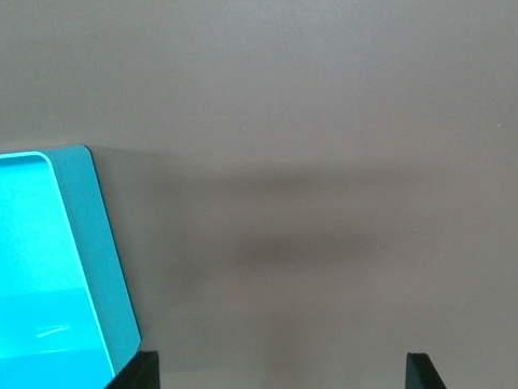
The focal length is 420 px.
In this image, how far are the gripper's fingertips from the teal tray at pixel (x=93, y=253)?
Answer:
42.7 centimetres
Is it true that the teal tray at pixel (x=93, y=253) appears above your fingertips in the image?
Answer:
yes
